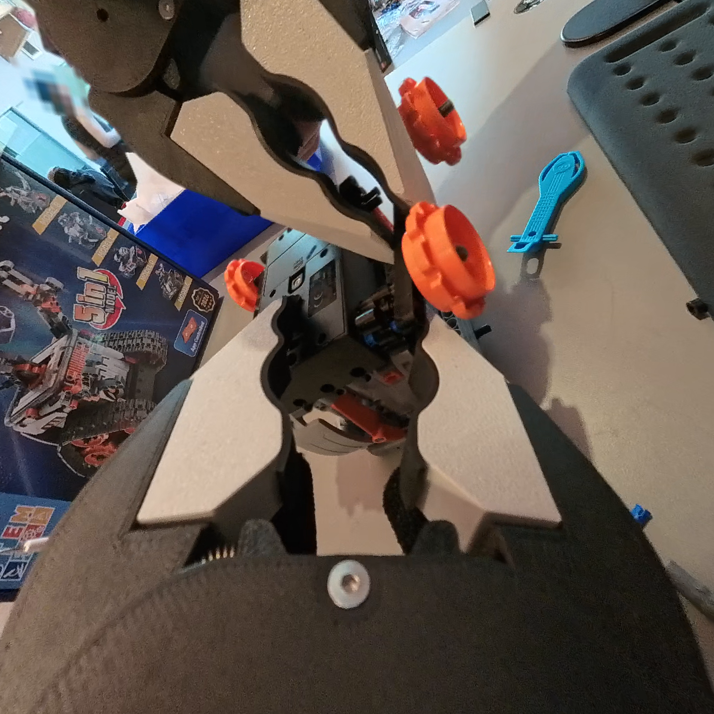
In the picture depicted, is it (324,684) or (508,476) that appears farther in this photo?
(508,476)

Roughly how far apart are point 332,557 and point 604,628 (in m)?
0.039

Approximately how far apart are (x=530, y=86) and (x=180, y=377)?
43.9 cm

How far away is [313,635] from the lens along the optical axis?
1.80 inches

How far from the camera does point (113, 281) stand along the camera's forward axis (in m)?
0.338

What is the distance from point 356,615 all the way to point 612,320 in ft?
0.641

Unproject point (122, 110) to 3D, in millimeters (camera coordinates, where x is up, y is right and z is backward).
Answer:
(89, -84, -119)

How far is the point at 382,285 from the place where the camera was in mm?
135

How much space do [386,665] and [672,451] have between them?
163mm

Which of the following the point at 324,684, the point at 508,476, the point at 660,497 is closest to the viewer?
the point at 324,684

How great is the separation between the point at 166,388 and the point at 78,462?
96 mm

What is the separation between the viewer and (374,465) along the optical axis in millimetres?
219

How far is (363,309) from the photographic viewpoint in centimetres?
12.2

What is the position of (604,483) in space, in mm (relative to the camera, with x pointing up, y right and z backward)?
(-24, 48, -69)

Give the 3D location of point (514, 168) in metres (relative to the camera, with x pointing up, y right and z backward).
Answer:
(0.148, 0.122, -0.265)

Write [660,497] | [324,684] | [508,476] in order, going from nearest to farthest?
1. [324,684]
2. [508,476]
3. [660,497]

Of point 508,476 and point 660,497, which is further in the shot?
point 660,497

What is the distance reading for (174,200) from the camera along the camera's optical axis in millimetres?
404

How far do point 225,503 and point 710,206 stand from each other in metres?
0.233

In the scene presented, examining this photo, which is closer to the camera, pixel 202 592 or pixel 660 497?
pixel 202 592

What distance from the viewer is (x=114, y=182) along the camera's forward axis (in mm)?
3713

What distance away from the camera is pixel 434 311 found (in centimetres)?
12.3

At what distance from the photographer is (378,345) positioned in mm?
124
